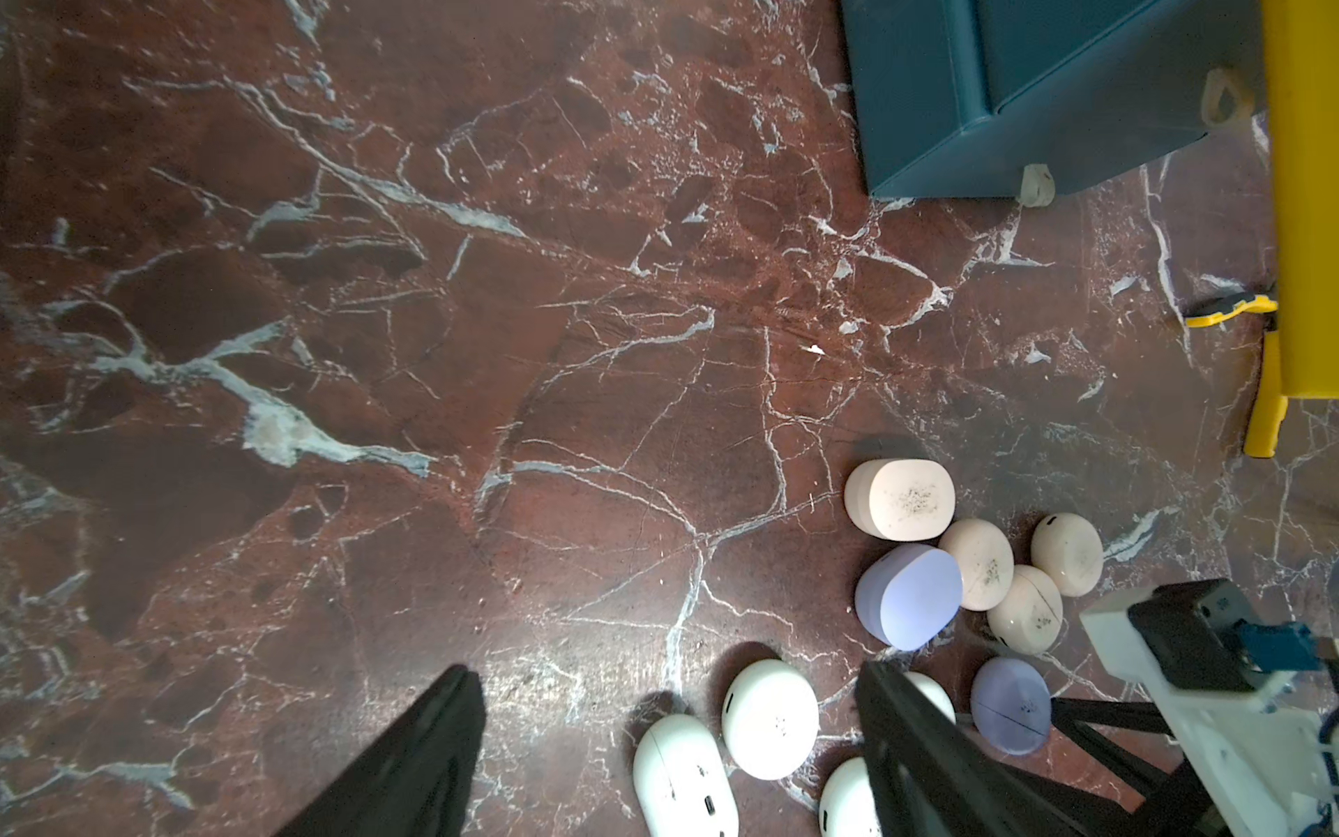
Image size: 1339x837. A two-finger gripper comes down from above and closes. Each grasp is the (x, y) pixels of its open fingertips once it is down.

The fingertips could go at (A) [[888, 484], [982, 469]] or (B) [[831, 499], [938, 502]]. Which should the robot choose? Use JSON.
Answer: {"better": "B", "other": "finger_hits_object"}

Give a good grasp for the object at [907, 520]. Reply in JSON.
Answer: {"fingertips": [[865, 448], [867, 544]]}

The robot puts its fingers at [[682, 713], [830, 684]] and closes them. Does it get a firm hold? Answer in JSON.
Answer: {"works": true}

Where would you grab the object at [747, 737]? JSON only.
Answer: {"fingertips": [[716, 772], [802, 649]]}

